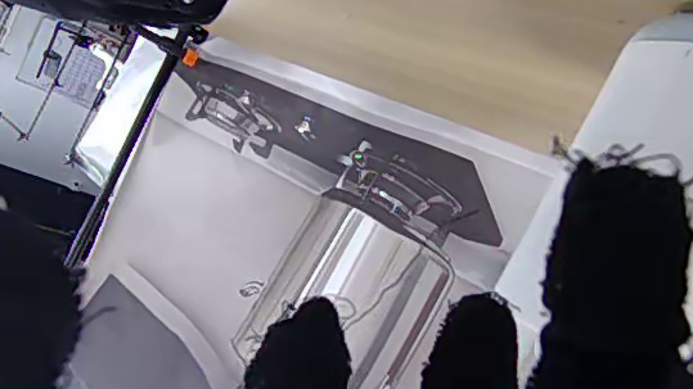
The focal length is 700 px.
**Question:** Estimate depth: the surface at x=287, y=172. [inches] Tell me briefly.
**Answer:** Roughly 37 inches from the viewpoint.

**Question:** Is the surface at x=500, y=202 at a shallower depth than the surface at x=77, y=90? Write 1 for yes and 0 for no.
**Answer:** 1

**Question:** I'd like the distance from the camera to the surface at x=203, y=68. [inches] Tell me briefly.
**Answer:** 44 inches or so.

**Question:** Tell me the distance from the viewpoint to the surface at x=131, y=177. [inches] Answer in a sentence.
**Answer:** It's roughly 47 inches from the lens.

